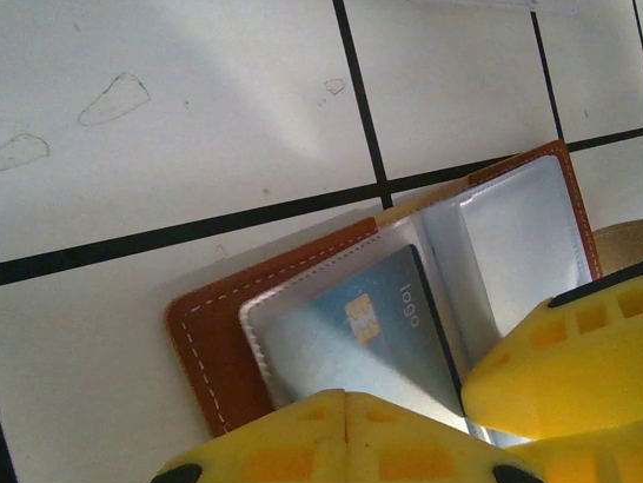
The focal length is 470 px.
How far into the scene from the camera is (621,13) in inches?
8.93

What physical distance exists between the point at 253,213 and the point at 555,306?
0.09 m

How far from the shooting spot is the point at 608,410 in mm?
117

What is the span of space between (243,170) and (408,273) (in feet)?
0.16

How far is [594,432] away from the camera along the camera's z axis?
0.09m

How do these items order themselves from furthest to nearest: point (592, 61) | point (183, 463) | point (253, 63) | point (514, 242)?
point (592, 61) > point (514, 242) > point (253, 63) > point (183, 463)

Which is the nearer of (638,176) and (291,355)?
(291,355)

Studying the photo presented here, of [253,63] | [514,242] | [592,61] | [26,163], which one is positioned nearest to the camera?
[26,163]

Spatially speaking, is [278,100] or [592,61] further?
[592,61]

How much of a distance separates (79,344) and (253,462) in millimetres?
42

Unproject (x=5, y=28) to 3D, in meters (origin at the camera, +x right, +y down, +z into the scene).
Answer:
(-0.058, -0.039, 0.087)

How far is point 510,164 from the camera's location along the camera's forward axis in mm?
157

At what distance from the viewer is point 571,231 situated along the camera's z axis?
0.16 m

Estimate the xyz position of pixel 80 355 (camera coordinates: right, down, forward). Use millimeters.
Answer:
(-45, 21, 88)

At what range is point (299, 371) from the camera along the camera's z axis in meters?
0.10

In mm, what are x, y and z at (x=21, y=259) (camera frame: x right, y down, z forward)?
(-54, 3, 84)

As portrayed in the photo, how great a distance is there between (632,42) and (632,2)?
0.078 feet

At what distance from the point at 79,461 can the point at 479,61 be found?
16.2 cm

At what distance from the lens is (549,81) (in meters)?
0.18

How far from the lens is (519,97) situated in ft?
0.57

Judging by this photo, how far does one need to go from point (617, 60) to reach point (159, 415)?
0.816 feet

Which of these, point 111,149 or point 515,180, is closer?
point 111,149

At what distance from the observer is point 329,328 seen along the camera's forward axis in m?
0.11
